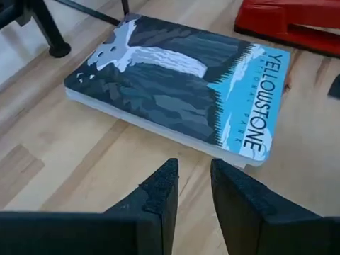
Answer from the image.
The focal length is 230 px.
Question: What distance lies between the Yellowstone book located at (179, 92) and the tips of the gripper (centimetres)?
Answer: 14.1 cm.

